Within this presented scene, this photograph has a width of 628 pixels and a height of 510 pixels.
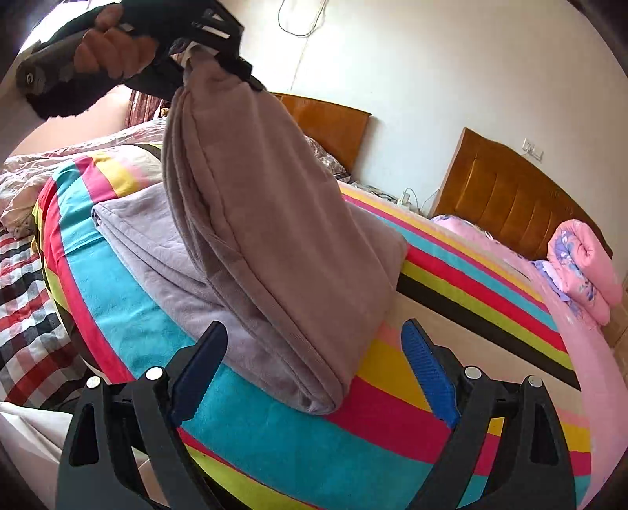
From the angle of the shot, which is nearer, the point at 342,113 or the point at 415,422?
the point at 415,422

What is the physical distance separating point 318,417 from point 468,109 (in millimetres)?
1769

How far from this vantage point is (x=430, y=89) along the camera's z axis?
116.6cm

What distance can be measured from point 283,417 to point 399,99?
68.32 inches

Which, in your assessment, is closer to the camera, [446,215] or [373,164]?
[446,215]

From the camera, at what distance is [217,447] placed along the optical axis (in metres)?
0.10

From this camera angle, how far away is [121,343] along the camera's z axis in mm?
122

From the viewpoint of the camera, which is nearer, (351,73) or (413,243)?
(413,243)

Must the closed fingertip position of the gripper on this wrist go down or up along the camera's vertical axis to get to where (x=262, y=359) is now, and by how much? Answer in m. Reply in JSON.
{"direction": "down", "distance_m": 0.025}

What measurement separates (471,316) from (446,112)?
153.5cm

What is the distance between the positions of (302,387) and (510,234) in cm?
164.9

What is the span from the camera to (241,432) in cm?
10.9

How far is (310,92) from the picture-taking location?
148.1cm

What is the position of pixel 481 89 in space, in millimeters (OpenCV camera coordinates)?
(1093, -1123, 1012)

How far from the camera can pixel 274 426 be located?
11.8 cm

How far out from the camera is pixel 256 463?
0.10 meters

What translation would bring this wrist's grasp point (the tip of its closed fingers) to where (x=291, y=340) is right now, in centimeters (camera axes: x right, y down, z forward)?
(-1.3, 0.2, -1.6)

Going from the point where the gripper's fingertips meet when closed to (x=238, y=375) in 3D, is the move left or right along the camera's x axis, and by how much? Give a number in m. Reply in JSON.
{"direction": "left", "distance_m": 0.051}

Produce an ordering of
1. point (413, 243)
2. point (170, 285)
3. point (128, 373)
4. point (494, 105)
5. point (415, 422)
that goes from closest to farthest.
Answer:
point (128, 373)
point (415, 422)
point (170, 285)
point (413, 243)
point (494, 105)

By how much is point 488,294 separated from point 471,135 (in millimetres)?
1346

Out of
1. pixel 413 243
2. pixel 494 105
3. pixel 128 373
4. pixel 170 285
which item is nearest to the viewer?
pixel 128 373

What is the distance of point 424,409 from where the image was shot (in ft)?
0.47

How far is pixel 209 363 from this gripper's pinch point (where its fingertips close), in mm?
61

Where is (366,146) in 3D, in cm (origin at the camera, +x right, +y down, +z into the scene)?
(34.6, -77.6, 151.8)

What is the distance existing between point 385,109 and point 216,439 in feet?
5.74

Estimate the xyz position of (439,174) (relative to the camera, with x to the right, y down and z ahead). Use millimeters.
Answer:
(820, -568, 1399)

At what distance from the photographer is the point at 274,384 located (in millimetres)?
133
